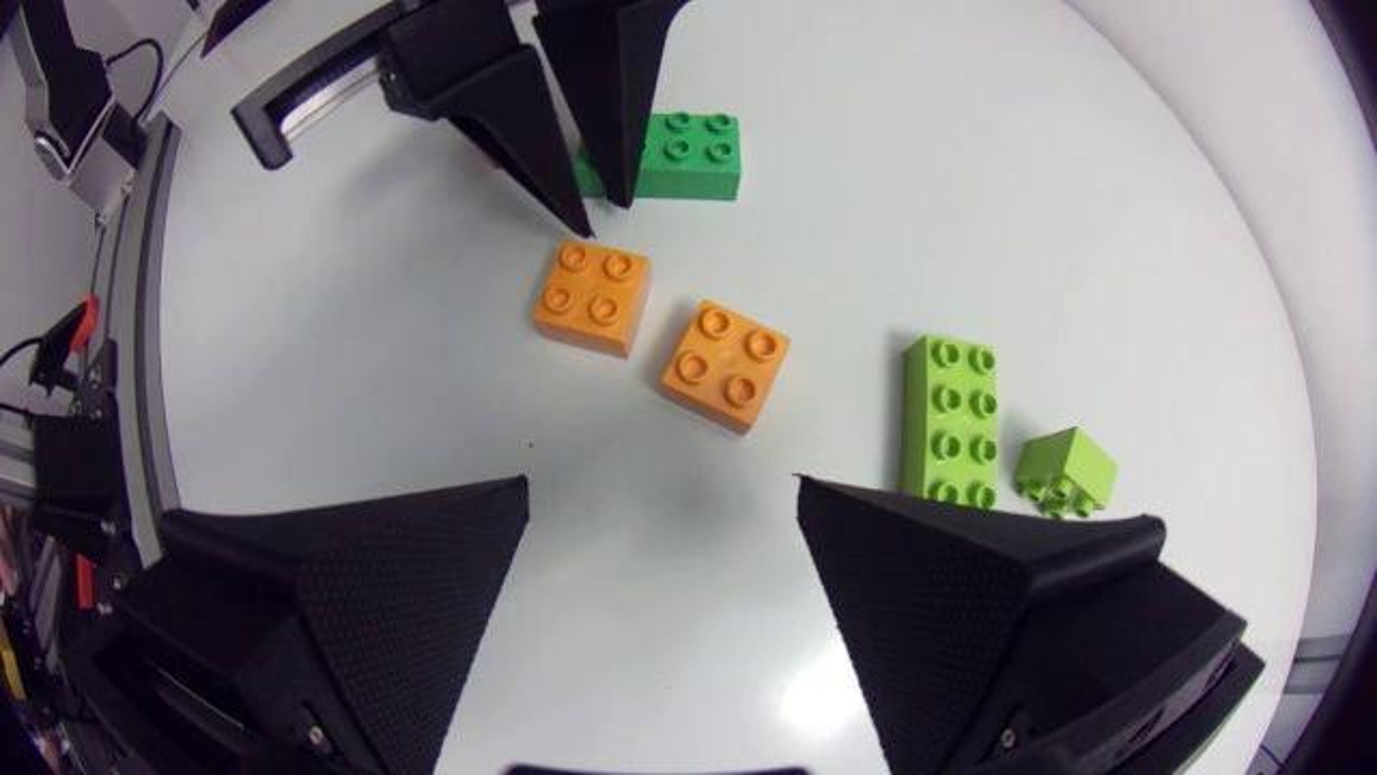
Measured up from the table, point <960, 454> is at 23 mm.
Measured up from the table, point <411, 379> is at 0 mm.
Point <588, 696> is 0 mm above the table.
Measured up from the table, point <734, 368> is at 19 mm.
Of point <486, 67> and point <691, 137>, point <691, 137> is lower.
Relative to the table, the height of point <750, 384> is 22 mm.
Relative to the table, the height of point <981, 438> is 21 mm.
